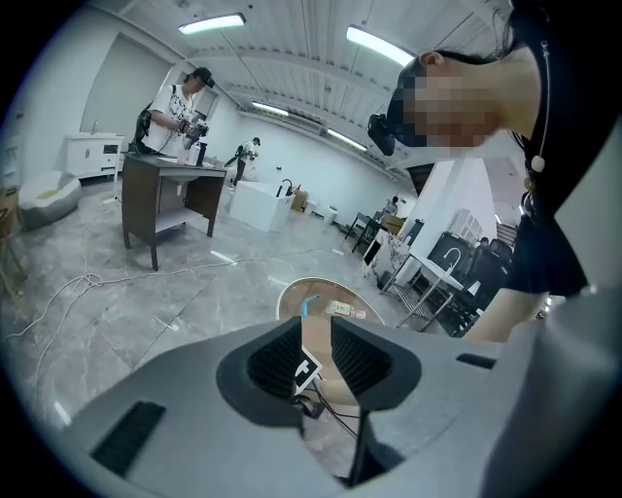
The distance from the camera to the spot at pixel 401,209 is 489 centimeters.
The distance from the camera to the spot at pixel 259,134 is 415 centimeters.
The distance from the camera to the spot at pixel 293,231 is 277 centimeters.
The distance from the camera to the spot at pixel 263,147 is 433 centimeters.
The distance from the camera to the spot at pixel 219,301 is 87 centimeters.
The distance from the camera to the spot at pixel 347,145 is 411 centimeters.
